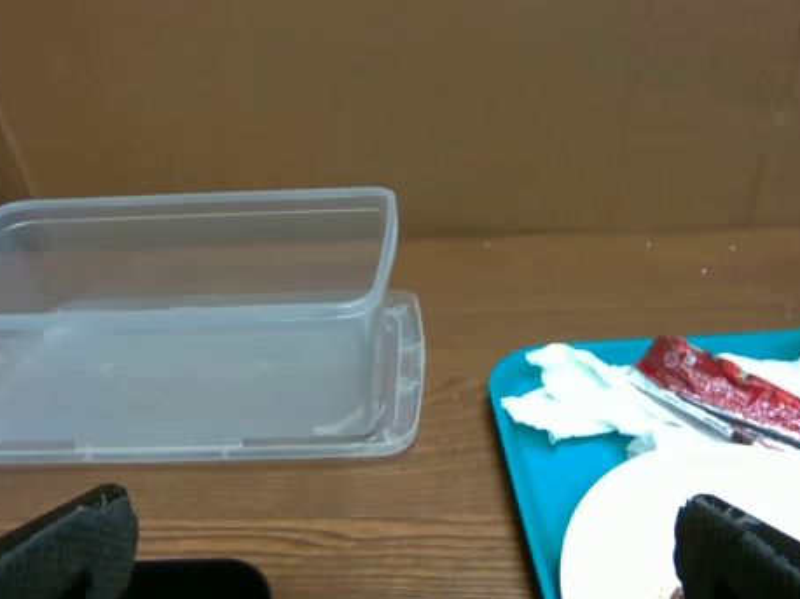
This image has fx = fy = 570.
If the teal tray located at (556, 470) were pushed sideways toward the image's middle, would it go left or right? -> Left
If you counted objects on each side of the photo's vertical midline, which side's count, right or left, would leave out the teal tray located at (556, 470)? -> Left
